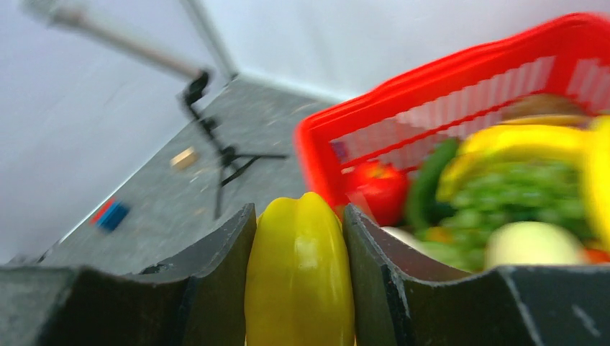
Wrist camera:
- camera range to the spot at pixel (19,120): 64.3 cm
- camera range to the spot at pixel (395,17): 49.5 cm
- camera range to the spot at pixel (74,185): 76.5 cm
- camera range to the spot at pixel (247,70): 92.1 cm
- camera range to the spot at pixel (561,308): 3.1 cm
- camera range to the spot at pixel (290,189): 59.9 cm
